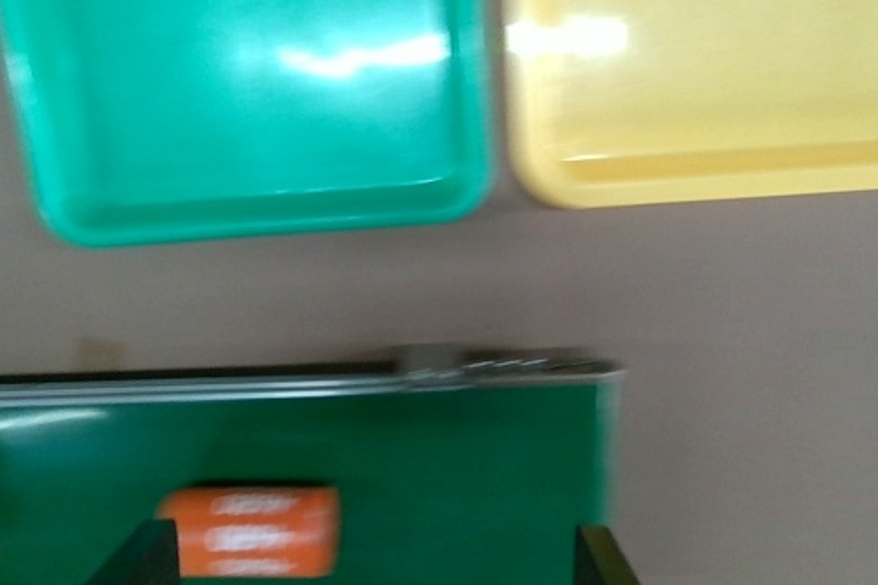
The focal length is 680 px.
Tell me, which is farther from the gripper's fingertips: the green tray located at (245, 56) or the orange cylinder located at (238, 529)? The green tray.
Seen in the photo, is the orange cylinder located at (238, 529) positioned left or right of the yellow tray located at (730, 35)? Left.
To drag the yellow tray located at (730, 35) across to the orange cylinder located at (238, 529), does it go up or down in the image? Down.
